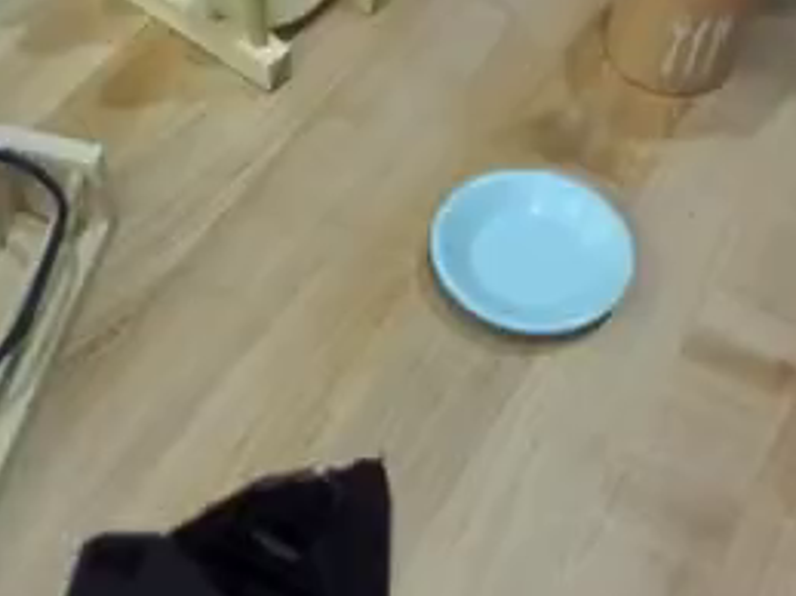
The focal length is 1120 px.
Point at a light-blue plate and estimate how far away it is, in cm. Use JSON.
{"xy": [530, 231], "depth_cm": 44.8}
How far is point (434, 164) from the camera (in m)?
0.467
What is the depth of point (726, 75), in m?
0.505
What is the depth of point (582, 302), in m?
0.426
